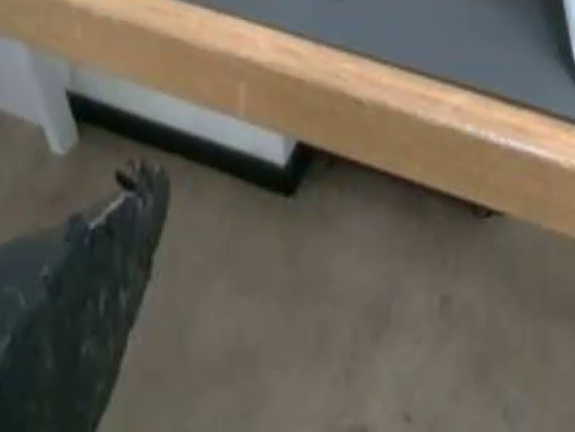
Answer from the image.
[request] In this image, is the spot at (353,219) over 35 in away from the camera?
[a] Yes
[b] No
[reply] [a]
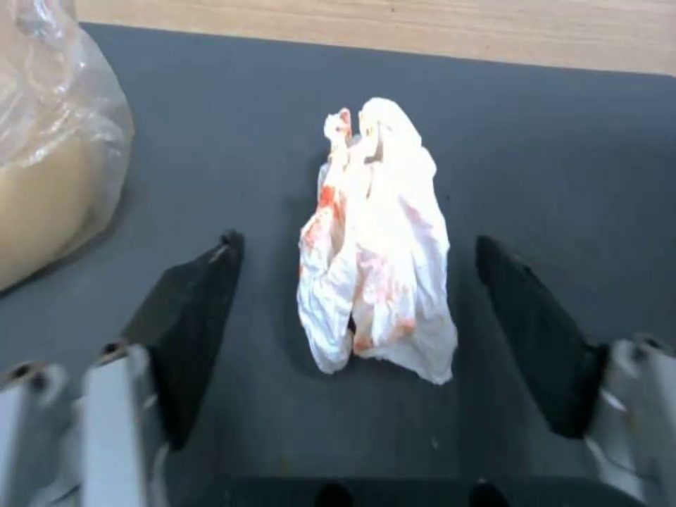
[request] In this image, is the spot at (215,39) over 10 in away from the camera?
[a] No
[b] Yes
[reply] [a]
